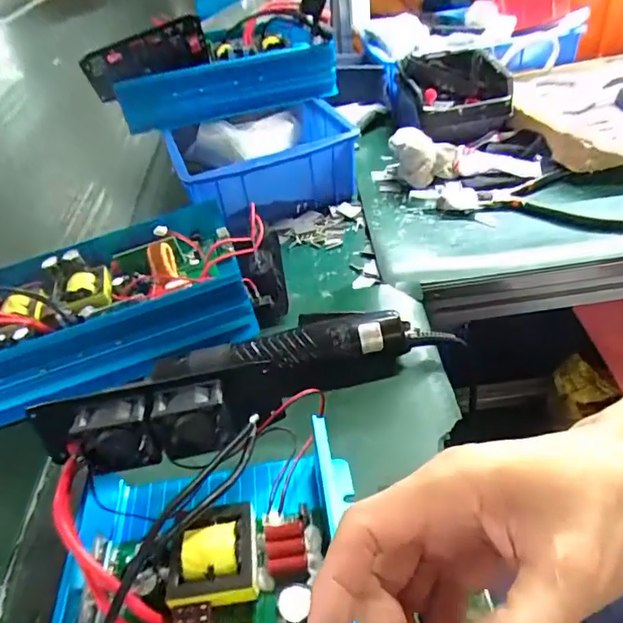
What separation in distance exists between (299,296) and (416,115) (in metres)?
0.303

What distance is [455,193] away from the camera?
0.542m

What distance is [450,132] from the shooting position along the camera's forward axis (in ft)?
2.023

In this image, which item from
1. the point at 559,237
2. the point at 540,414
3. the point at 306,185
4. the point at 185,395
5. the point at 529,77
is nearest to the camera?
the point at 185,395

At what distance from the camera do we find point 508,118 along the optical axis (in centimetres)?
60.8

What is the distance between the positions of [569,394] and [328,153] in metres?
0.780

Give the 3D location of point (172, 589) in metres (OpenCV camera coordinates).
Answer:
(-0.069, 0.137, 0.242)

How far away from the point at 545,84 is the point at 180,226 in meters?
0.514

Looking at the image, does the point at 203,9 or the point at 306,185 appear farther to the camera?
the point at 203,9

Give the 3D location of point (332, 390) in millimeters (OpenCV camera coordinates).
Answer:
(16, 61, 377)

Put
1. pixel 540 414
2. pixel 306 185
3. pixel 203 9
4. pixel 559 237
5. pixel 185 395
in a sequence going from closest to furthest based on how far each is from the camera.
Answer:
pixel 185 395 → pixel 559 237 → pixel 306 185 → pixel 540 414 → pixel 203 9

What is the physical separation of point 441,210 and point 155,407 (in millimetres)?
387

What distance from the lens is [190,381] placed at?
27.9 cm

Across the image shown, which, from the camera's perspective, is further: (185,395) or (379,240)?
(379,240)

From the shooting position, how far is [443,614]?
19.4 cm

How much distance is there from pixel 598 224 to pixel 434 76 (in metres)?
0.281

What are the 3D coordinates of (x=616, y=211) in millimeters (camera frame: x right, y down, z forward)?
(311, -103, 500)

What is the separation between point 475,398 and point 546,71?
0.664 m

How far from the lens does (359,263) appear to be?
0.492 m

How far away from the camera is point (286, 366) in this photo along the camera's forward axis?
1.206ft

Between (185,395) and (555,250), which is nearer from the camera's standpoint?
(185,395)

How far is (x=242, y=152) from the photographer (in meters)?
0.565

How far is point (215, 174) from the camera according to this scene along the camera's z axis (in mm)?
486
